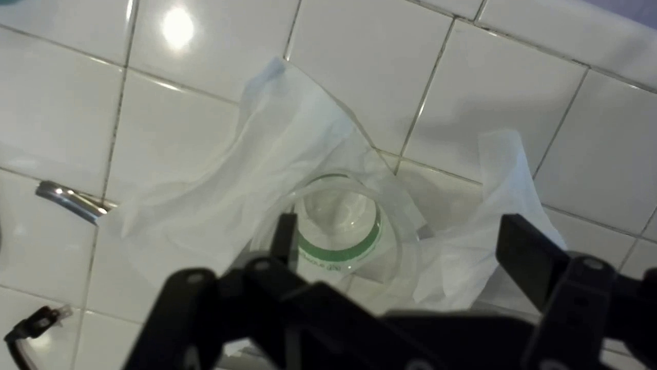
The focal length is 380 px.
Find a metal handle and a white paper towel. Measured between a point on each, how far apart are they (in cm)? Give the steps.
Metal handle: at (71, 201), depth ≈ 31.2 cm
White paper towel: at (217, 192), depth ≈ 30.7 cm
Difference in the image plane ≈ 12.3 cm
Depth difference = 31.2 - 30.7 = 0.5 cm
Total distance = sqrt(difference in the image plane^2 + depth difference^2) = sqrt(12.3^2 + 0.5^2) = 12.3 cm
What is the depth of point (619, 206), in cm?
31.7
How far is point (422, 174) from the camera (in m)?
0.311
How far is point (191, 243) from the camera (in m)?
0.303
